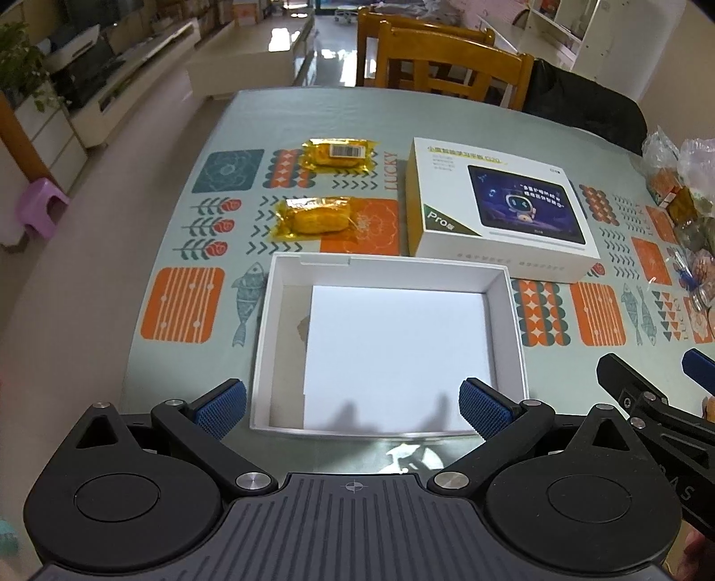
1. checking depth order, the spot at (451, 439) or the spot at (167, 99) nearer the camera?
spot at (451, 439)
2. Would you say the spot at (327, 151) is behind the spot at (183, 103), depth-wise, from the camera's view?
no
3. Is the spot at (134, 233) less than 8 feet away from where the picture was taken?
yes
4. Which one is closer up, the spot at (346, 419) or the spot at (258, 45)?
spot at (346, 419)
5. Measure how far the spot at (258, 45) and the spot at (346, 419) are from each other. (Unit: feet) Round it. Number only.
7
